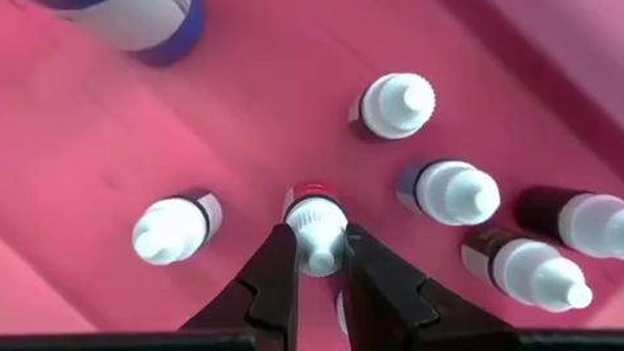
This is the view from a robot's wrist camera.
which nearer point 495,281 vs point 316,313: Point 495,281.
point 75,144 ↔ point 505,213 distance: 15 cm.
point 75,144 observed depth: 14 cm.
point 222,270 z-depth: 15 cm.
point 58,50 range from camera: 14 cm.
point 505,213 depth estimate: 15 cm.
